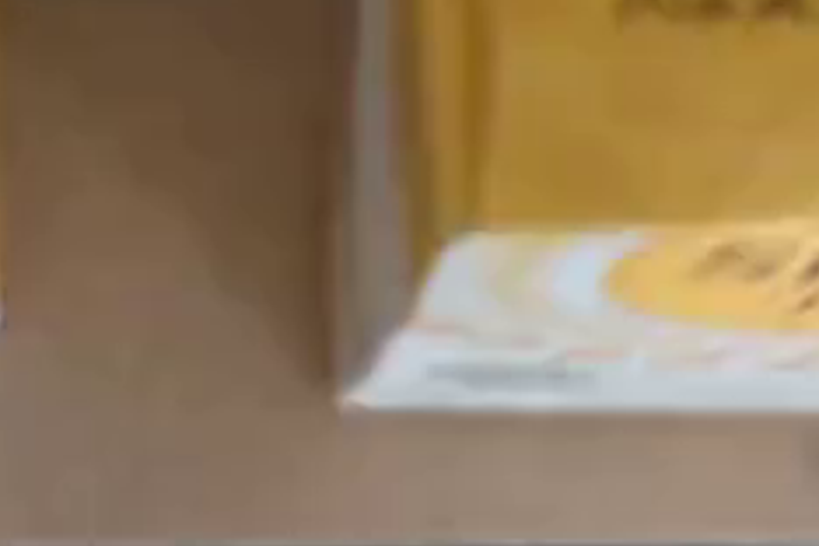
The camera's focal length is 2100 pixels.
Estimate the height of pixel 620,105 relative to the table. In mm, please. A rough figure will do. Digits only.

136

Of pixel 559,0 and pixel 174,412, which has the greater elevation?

pixel 559,0

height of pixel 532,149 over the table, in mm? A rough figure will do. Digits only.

136

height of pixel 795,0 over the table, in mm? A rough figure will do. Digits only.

137

